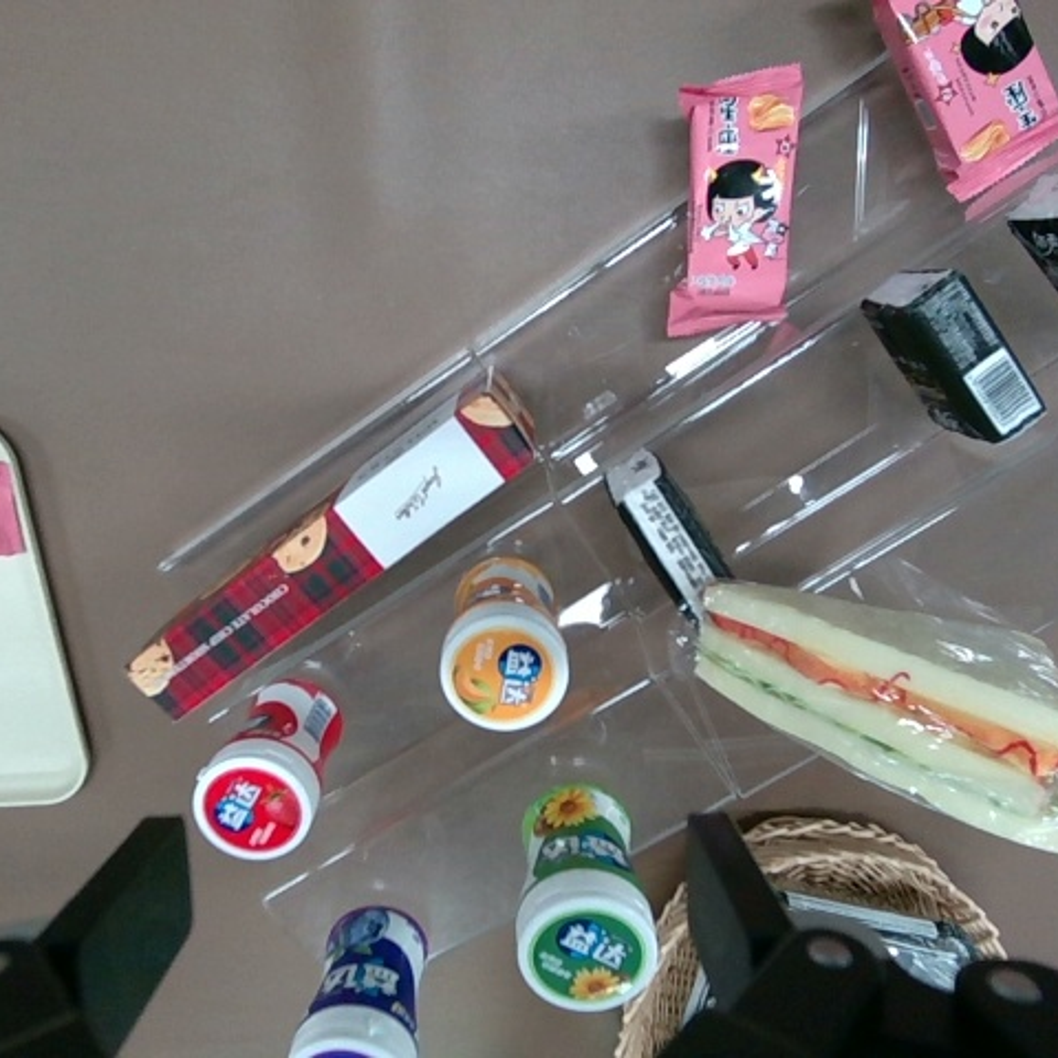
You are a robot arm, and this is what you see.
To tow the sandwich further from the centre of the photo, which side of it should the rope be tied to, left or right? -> right
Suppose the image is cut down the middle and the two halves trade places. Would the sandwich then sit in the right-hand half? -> no
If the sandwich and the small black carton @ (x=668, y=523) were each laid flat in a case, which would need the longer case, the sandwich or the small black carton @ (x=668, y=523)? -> the sandwich
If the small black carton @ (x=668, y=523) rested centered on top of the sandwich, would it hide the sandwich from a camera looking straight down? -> no
